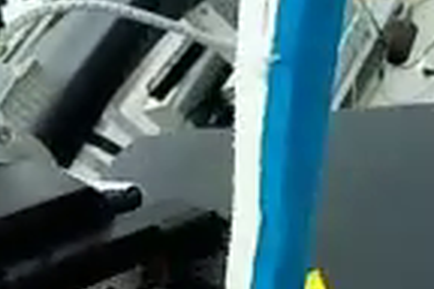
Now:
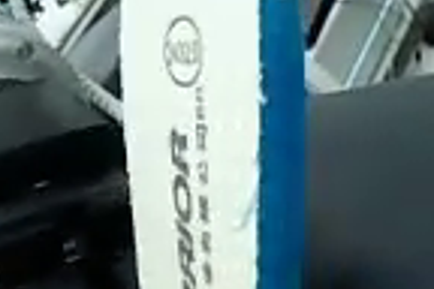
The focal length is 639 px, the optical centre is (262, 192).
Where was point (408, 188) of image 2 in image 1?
[400, 215]
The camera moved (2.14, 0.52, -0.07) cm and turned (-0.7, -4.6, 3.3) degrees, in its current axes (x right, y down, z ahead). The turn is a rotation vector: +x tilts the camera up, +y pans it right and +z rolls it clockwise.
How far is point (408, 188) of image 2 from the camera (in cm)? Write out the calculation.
In image 1: (400, 215)
Lens distortion: small
With the camera's turn undone = (400, 215) rotated by (0.7, 4.6, -3.3) degrees = (456, 198)
Parallax in x = 456 − 408 = 48 px
Pixels from centre = 456 − 262 = 194 px
Depth = (focal length × move right − pixels from centre × move ahead) ÷ parallax = (639 × 2.14 − 194 × (-0.07)) ÷ 48 = (1367.46 − (-13.58)) ÷ 48 = 1381.04 ÷ 48 = 28.8 cm
